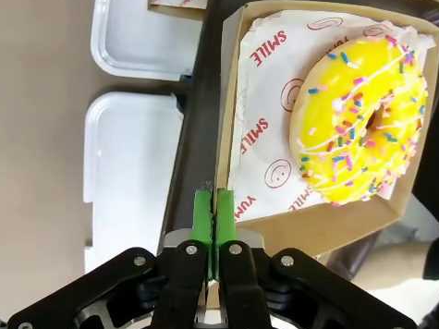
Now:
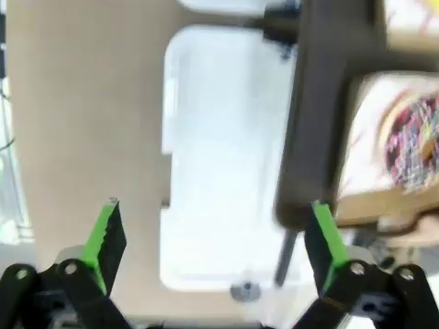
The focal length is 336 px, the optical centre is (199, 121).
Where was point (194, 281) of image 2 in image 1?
hidden
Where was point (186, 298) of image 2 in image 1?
hidden
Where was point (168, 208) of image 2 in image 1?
[91, 247]
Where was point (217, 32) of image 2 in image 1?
[134, 99]
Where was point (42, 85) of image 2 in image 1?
out of view
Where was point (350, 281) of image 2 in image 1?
on the gripper
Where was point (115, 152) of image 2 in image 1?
[43, 197]
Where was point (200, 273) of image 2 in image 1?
hidden
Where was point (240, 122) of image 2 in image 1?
[156, 175]
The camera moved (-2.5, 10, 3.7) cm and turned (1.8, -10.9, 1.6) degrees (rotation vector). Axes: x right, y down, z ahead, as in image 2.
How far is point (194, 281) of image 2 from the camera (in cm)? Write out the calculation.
Same point in image 1: hidden, so can't triangulate
Estimated depth ≈ 56.1 cm
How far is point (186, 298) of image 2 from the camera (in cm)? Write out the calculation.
Same point in image 1: hidden, so can't triangulate
Estimated depth ≈ 60.1 cm
